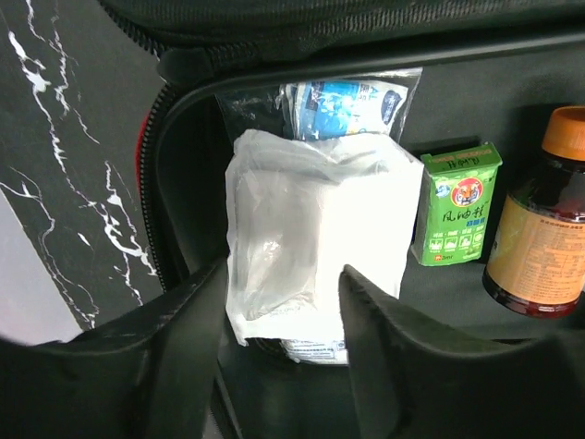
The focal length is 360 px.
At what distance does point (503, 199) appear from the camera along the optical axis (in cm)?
19.8

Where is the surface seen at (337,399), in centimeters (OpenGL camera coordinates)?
(3.0, -12.0, -24.1)

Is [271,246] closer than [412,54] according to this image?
No

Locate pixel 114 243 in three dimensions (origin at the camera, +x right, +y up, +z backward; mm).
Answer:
(-113, -15, -227)

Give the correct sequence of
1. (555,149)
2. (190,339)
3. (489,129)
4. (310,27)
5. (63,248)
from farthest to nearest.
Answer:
(63,248)
(489,129)
(555,149)
(190,339)
(310,27)

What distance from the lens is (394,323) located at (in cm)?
8.4

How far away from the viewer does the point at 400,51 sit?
9.3cm

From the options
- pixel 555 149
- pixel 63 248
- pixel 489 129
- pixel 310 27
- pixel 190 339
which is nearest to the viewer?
pixel 310 27

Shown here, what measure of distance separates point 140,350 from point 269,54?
72mm

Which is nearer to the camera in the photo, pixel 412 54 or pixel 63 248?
pixel 412 54

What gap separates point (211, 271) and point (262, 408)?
0.14 m

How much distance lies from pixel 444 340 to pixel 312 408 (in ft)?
0.64

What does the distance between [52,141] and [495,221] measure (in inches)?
9.77

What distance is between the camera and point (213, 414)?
176 millimetres

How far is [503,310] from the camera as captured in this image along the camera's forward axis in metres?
0.25

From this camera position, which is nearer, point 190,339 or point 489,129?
point 190,339

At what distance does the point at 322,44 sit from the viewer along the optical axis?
84 mm

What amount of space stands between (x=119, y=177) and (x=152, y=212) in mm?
103

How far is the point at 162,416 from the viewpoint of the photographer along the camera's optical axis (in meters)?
0.08

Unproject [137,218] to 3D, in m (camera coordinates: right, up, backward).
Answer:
(-0.094, 0.001, -0.217)

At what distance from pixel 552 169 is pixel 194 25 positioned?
161mm

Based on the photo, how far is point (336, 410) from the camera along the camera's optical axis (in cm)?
23.3

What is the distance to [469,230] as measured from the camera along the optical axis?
0.603 ft
